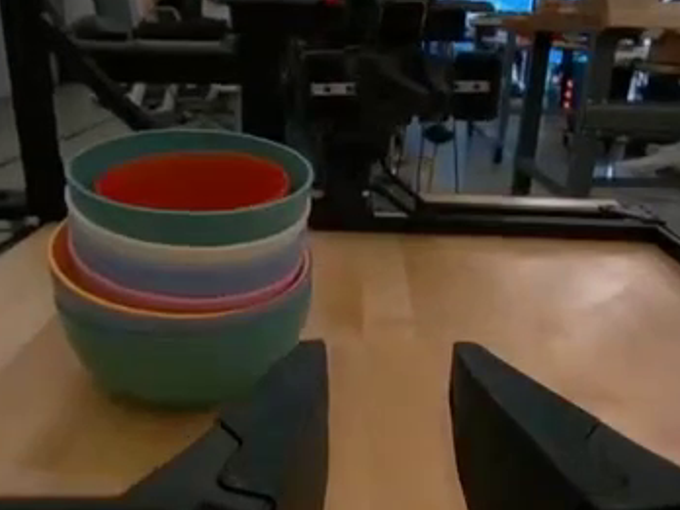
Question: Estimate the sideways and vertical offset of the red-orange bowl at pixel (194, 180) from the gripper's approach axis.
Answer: left: 10.0 cm, down: 4.8 cm

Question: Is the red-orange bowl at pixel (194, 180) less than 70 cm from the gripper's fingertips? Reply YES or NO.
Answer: YES

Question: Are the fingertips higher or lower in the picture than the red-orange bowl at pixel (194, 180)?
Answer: lower

